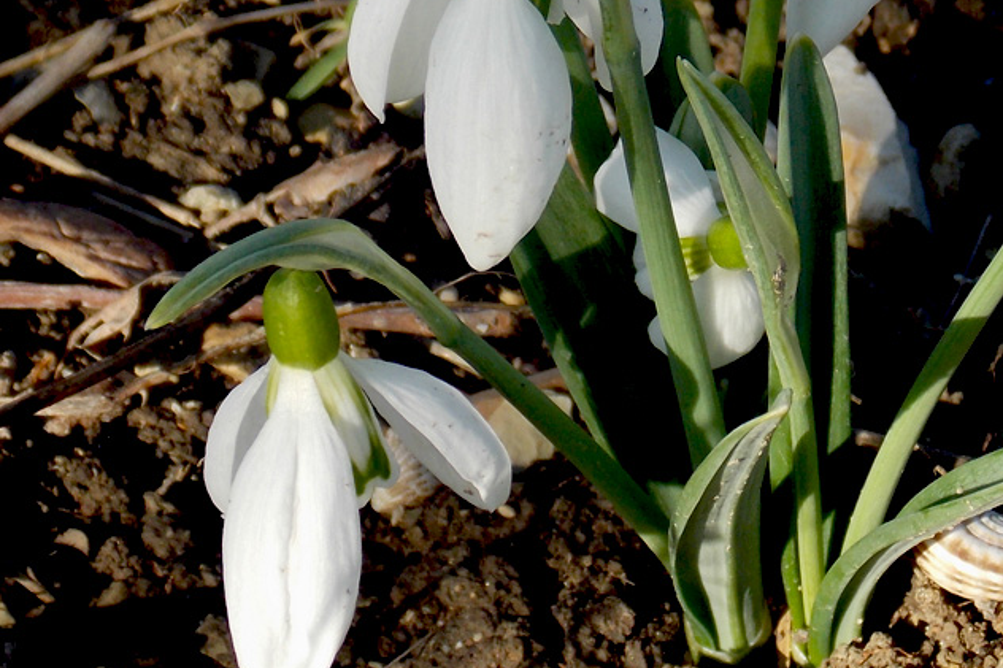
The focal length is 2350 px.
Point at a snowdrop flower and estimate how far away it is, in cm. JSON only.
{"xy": [488, 37], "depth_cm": 20.5}
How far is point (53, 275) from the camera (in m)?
0.32
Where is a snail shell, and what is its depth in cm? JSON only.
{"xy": [983, 559], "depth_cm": 26.8}
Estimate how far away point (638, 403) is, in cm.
27.1
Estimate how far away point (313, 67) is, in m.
0.34
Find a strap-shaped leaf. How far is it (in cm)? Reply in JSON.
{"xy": [445, 327], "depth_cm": 22.6}
